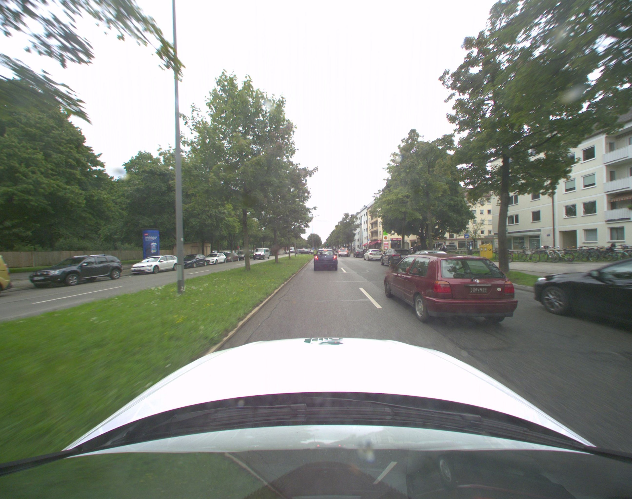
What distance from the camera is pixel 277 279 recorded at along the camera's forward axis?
33.3 ft

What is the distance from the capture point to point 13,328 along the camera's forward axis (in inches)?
160

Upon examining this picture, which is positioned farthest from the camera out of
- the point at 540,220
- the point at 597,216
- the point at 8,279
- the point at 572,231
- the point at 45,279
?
the point at 540,220

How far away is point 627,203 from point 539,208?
8.04 metres

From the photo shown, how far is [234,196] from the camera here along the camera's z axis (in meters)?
10.8

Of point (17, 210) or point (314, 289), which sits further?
point (17, 210)

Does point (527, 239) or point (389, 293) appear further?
point (527, 239)

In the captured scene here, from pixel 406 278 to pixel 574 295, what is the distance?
3.33 meters

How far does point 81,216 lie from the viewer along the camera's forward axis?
20.1m

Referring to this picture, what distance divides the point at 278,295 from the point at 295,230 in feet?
71.8

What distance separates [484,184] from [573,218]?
2623cm

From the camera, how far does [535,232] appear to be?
31.2m

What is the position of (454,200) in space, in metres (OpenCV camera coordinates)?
(17.47, -6.09, 30.88)

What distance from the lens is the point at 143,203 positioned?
29707 millimetres

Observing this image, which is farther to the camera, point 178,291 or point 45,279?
point 45,279

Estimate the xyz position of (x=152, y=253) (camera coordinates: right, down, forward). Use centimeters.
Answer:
(-1666, 55, 2346)

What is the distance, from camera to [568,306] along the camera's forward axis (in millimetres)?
5201

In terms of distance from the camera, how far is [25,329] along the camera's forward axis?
13.0 feet

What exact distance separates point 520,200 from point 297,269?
36719 mm

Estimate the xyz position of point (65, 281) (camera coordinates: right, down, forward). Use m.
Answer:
(-13.66, 1.74, 12.66)

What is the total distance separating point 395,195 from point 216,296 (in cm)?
2082

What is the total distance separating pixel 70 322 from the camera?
4.24m

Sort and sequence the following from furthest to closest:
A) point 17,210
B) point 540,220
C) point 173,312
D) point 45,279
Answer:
point 540,220
point 17,210
point 45,279
point 173,312
